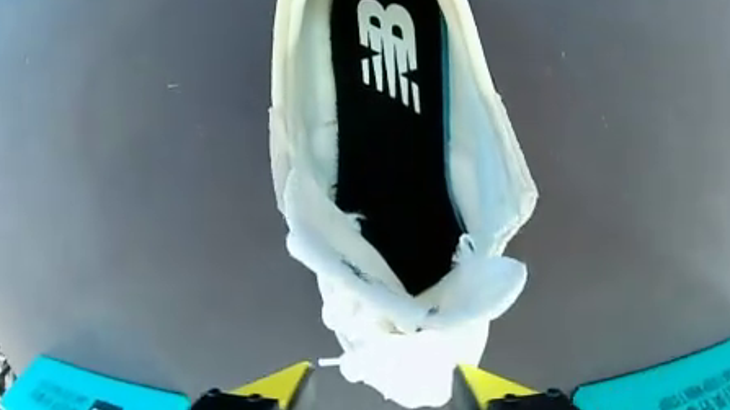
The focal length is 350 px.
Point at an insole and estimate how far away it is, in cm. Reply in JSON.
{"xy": [384, 18], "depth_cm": 14.1}
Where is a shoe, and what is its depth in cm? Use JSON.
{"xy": [407, 190], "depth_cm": 17.8}
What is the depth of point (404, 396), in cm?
19.8
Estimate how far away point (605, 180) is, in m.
0.21
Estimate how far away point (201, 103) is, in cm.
19.8
